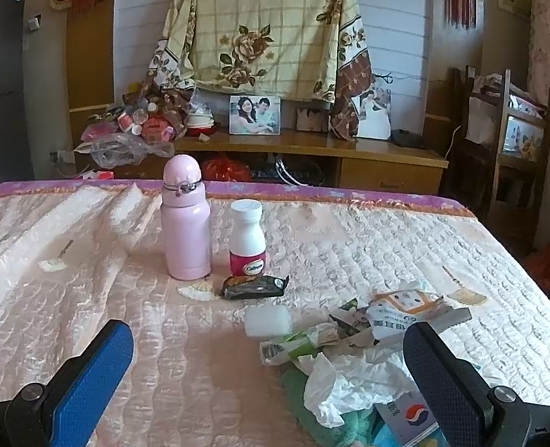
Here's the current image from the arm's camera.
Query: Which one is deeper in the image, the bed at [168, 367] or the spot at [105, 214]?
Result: the spot at [105, 214]
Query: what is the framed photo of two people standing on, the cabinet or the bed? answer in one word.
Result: cabinet
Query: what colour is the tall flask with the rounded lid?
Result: the flask is pink.
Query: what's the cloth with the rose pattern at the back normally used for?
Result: covering a tv or furniture
